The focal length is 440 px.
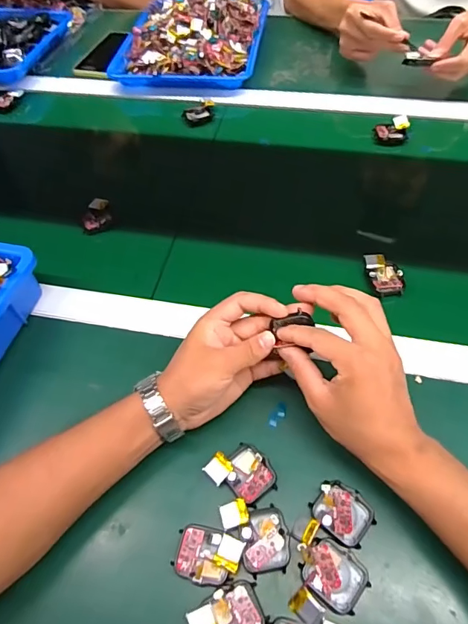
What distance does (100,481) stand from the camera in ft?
1.165

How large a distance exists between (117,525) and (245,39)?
0.745 metres

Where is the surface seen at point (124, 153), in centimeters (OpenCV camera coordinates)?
(-32.5, -47.4, 130.5)

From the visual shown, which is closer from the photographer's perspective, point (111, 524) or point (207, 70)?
point (111, 524)

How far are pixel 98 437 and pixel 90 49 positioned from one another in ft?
2.784

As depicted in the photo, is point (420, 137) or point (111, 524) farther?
point (420, 137)

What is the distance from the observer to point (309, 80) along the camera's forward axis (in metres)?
0.718

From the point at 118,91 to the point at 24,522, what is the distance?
2.168 ft

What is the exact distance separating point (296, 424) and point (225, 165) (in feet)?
3.325

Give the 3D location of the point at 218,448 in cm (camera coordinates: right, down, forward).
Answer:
(-1.4, 12.2, 39.4)

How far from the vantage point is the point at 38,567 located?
0.348m

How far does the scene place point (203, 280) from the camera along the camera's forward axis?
0.590 m

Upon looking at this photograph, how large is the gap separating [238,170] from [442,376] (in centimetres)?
100.8

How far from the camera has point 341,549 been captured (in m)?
0.339

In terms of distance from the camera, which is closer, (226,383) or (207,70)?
(226,383)

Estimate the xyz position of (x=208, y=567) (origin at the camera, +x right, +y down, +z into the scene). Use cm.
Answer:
(-1.9, 19.7, 34.5)

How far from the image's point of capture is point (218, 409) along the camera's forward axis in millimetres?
396

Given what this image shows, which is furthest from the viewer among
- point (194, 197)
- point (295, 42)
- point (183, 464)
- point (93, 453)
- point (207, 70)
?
point (194, 197)

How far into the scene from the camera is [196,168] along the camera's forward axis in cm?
128.6

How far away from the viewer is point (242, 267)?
1.998ft

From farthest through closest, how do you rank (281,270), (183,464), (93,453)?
1. (281,270)
2. (183,464)
3. (93,453)

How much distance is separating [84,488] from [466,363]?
0.384 meters

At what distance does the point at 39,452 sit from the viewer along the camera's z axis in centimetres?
34.9
